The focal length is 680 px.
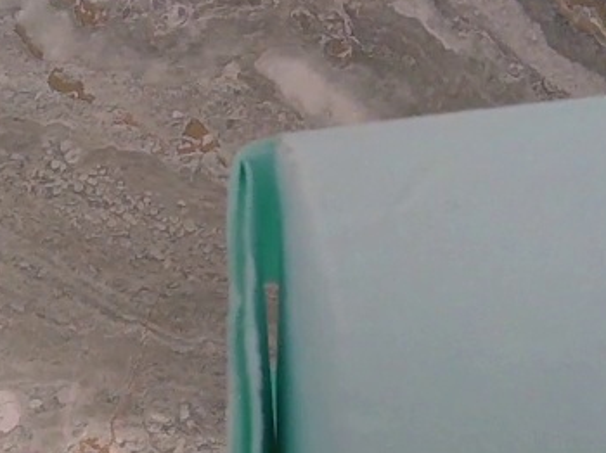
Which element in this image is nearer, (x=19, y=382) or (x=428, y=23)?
(x=19, y=382)

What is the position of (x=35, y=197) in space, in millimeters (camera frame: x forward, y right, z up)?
(167, -66, 7)

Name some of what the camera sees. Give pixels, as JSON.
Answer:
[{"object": "paper box", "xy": [546, 398]}]

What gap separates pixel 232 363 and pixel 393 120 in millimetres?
81

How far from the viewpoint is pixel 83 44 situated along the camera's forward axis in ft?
0.58

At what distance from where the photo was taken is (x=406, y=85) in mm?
194

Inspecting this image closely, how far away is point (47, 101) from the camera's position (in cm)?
17.1

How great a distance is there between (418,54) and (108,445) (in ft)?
0.44

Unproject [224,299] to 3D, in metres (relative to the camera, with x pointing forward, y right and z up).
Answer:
(0.174, -0.020, -0.019)

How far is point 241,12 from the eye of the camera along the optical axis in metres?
0.19

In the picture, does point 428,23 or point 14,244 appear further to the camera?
point 428,23

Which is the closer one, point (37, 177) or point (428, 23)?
point (37, 177)

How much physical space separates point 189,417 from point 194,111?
0.259ft

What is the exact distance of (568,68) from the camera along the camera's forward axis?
20.6 cm

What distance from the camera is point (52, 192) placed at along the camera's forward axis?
168 millimetres

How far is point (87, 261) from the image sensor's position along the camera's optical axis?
0.17 m

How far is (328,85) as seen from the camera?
0.619 feet
